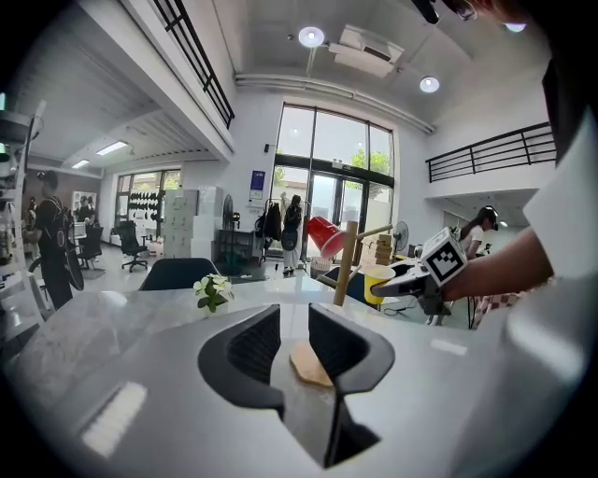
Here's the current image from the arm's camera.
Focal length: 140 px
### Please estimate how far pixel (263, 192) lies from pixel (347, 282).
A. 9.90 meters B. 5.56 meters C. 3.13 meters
C

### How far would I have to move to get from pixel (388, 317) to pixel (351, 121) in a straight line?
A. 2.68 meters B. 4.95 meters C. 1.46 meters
B

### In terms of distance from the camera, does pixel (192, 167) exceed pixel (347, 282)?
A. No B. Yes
B

